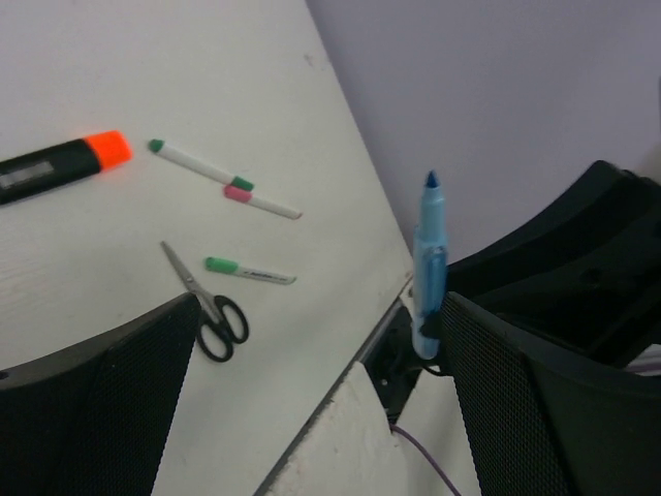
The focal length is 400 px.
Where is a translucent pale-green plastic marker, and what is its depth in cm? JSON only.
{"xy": [159, 147], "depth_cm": 36.0}
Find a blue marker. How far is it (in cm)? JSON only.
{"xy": [430, 243], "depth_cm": 18.0}
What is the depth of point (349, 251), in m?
0.620
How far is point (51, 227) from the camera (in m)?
0.271
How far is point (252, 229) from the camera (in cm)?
44.5
